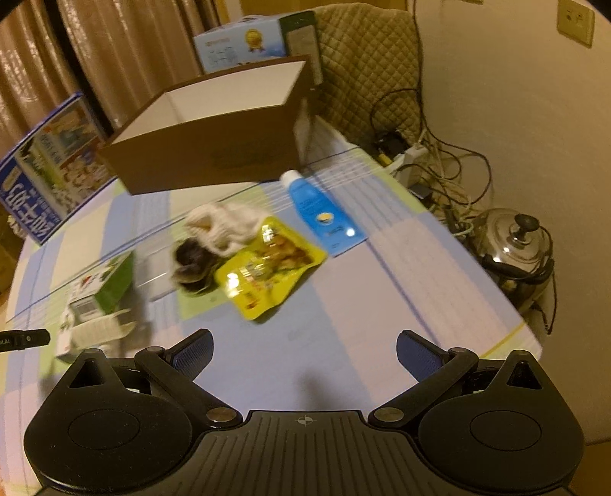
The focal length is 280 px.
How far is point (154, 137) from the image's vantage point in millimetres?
330

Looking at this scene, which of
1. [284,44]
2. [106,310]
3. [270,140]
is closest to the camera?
[106,310]

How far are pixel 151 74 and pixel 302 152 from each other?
3.977 ft

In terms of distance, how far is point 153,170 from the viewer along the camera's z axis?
38.4 centimetres

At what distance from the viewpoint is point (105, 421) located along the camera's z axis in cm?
4.5

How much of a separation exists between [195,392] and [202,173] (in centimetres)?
38.3

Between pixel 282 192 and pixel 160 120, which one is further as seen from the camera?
pixel 160 120

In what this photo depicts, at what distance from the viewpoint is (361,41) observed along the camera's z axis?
58.2 cm

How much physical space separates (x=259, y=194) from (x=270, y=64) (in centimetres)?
28.4

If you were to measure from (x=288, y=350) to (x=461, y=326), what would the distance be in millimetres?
178

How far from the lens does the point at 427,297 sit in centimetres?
27.8

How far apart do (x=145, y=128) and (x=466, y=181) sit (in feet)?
2.884

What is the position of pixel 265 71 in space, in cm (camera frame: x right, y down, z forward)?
(-7.6, -37.2, 45.8)

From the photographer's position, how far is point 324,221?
33.6 centimetres

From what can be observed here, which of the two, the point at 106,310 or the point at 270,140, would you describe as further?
the point at 270,140

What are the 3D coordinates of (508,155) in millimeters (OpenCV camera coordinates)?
(574, -307, 613)

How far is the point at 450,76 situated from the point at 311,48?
0.407m

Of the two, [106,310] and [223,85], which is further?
[223,85]

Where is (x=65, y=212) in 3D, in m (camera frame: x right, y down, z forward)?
(-0.515, -0.111, 0.447)

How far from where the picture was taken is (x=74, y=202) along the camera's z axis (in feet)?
1.494

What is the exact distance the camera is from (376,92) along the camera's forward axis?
0.713 m

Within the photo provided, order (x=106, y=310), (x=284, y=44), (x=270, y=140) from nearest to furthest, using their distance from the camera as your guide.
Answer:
(x=106, y=310)
(x=270, y=140)
(x=284, y=44)

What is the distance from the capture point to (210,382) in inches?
10.32
